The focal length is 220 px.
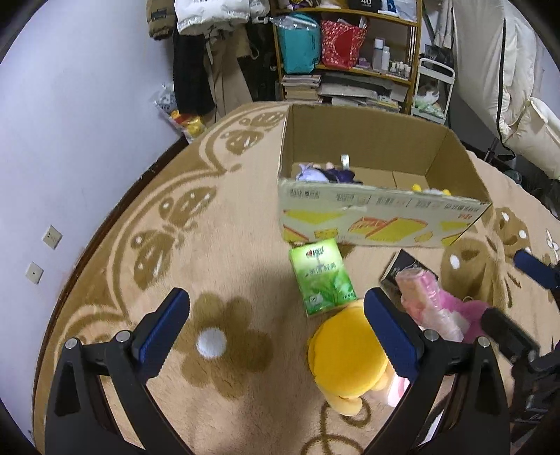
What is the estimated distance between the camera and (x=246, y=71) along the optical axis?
0.916 meters

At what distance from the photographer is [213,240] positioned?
0.282 metres

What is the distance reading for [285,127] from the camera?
8.32 inches

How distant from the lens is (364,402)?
15.6cm

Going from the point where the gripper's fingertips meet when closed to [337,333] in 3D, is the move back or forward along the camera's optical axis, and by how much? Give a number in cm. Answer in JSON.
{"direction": "forward", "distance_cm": 4.9}

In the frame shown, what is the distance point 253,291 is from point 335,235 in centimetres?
11.3

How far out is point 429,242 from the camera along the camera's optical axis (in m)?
0.233

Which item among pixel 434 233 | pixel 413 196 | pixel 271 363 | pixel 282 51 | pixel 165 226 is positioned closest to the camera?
pixel 413 196

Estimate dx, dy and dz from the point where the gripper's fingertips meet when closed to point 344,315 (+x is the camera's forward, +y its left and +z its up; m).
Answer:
(0.061, -0.066, -0.050)

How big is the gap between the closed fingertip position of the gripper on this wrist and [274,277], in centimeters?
12.0

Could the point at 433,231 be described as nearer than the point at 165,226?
Yes

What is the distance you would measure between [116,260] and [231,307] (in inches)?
8.82

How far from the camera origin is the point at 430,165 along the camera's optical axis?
0.934 feet

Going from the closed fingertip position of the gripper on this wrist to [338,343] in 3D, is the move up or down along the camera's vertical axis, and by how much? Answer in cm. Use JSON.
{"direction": "down", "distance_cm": 6.9}

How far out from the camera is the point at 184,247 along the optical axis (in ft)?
0.921

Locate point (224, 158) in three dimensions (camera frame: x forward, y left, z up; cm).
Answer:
(40.1, 10.3, 13.8)

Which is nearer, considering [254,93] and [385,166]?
[385,166]

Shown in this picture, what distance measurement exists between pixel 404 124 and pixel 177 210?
0.375m

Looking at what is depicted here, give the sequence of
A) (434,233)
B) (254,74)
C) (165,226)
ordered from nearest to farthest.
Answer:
(434,233)
(165,226)
(254,74)

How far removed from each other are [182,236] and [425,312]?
31.3cm

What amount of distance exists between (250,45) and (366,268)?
1.195 metres

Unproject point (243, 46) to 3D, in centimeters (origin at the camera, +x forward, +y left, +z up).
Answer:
(79.2, 17.0, 92.0)

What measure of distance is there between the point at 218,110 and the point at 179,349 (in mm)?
1156

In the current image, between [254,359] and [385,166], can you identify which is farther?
[385,166]

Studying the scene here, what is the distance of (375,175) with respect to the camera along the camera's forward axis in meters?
0.316

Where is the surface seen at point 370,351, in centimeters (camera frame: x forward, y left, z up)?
(14.6, -7.8, -10.2)

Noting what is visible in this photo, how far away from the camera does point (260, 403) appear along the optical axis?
0.167m
